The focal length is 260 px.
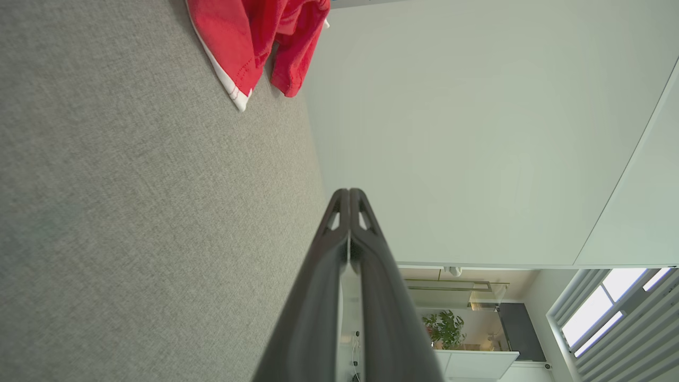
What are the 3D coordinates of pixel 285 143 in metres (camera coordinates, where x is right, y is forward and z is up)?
(-0.055, 0.266, 0.041)

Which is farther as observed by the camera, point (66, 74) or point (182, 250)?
point (182, 250)

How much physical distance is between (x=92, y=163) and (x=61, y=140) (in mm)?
13

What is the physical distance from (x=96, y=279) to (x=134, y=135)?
63mm

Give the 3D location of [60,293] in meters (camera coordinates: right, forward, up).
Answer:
(-0.106, 0.092, -0.042)

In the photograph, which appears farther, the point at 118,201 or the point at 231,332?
the point at 231,332

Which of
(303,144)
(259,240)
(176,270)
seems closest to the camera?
(176,270)

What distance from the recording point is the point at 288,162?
27.0 centimetres

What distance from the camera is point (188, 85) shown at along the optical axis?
0.140m

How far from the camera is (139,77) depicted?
115mm

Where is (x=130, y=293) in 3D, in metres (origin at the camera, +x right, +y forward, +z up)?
(-0.097, 0.116, -0.051)

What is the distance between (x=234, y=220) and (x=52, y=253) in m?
0.095

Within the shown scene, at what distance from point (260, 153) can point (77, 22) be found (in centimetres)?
13.1

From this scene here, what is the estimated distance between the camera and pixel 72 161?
0.093m

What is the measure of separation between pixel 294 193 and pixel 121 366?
0.634 feet

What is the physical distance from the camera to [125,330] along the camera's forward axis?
0.377ft

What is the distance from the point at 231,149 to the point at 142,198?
2.65 inches

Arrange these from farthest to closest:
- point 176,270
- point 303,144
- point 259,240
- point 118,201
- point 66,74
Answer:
1. point 303,144
2. point 259,240
3. point 176,270
4. point 118,201
5. point 66,74

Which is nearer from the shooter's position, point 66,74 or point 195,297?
point 66,74

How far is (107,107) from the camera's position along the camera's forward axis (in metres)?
0.103

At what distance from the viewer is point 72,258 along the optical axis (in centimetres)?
9.5

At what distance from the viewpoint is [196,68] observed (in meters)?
0.145

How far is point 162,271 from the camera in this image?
130mm
